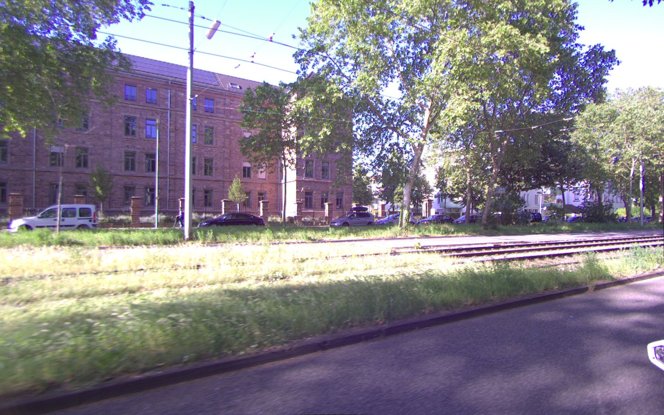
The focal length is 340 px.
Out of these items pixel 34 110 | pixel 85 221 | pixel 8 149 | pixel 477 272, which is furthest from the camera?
pixel 8 149

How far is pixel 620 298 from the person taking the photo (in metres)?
5.88

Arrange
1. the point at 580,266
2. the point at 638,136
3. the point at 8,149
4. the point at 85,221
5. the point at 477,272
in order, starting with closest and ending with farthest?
the point at 477,272
the point at 580,266
the point at 85,221
the point at 8,149
the point at 638,136

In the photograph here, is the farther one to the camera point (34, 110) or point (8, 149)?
point (8, 149)

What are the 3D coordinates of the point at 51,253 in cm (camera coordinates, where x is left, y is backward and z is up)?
(729, -877, -107)

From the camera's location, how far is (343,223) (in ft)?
85.6

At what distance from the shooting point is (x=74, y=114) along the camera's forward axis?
19896 mm

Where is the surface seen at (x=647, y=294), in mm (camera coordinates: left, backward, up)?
(-5679, -6186, -1481)

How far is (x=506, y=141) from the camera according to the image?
36.3m

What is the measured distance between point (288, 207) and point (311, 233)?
24.4 m

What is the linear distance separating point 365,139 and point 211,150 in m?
24.1

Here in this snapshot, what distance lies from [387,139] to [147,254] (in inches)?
797

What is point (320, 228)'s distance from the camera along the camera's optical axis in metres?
21.3

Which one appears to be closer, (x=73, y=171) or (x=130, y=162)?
(x=73, y=171)

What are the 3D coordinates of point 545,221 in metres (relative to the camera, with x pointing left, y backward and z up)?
(-22.78, -36.70, -1.19)

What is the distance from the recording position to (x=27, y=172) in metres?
33.7

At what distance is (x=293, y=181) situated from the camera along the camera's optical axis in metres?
42.7

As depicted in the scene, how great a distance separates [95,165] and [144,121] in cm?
943

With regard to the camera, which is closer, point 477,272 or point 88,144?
point 477,272

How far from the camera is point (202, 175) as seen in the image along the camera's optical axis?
138 ft

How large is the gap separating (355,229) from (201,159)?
2720 centimetres

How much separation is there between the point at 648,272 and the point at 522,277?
4.68 metres

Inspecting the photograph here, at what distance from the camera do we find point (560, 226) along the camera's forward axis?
3354 cm
